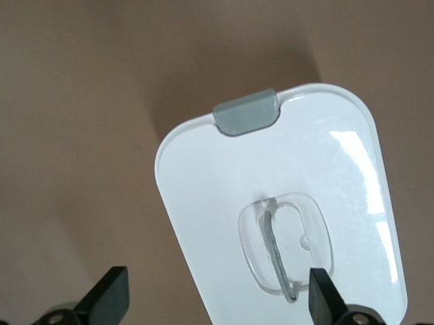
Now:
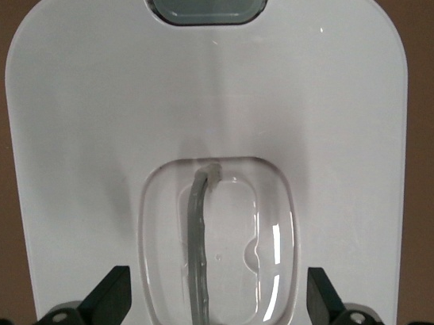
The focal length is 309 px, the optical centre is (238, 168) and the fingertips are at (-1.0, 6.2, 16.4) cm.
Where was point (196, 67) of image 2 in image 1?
[250, 154]
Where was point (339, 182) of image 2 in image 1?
[345, 195]
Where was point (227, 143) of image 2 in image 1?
[276, 188]
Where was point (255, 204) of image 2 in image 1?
[300, 215]
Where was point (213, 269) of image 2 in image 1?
[284, 254]
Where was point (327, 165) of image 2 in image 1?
[336, 187]
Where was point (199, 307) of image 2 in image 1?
[281, 275]
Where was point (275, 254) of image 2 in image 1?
[318, 239]
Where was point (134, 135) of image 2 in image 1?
[226, 195]
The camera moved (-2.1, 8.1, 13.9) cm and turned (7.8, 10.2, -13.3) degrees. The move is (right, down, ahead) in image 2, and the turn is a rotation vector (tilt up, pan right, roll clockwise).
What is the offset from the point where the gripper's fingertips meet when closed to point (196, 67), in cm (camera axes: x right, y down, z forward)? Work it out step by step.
In image 1: (250, 154)
Lens distortion: small
Without the rotation = (250, 154) rotated by (-7.8, -10.2, 13.3) degrees = (193, 193)
Shift in y = 193 − 67 = 126 px
Pixels from centre = 193 − 168 = 25 px
Depth = (focal length × move down − pixels from centre × move ahead) ÷ shift = (309 × 8.1 − 25 × 13.9) ÷ 126 = (2502.9 − 347.5) ÷ 126 = 2155.4 ÷ 126 = 17.1 cm
Right of the camera = (x − centre x) × depth ÷ focal length = (196 − 238) × 17.1 ÷ 309 = -2.3 cm
Down from the camera = (y − centre y) × depth ÷ focal length = (67 − 168) × 17.1 ÷ 309 = -5.6 cm
From the fingertips = (right, down, depth) − fingertips = (-2.3, -5.6, 17.1) − (-1.0, 6.2, 16.4) = (-1.3, -11.8, 0.7) cm
Between the fingers? no
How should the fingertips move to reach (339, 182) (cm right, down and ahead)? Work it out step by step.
In image 1: (345, 195)
Lens distortion: small
Without the rotation = (345, 195) rotated by (-7.8, -10.2, 13.3) degrees = (275, 253)
Shift in y = 253 − 182 = 71 px
Pixels from centre = 253 − 168 = 85 px
Depth = (focal length × move down − pixels from centre × move ahead) ÷ shift = (309 × 8.1 − 85 × 13.9) ÷ 71 = (2502.9 − 1181.5) ÷ 71 = 1321.4 ÷ 71 = 18.6 cm
Right of the camera = (x − centre x) × depth ÷ focal length = (339 − 238) × 18.6 ÷ 309 = 6.1 cm
Down from the camera = (y − centre y) × depth ÷ focal length = (182 − 168) × 18.6 ÷ 309 = 0.8 cm
From the fingertips = (right, down, depth) − fingertips = (6.1, 0.8, 18.6) − (-1.0, 6.2, 16.4) = (7.1, -5.4, 2.2) cm
Between the fingers? no
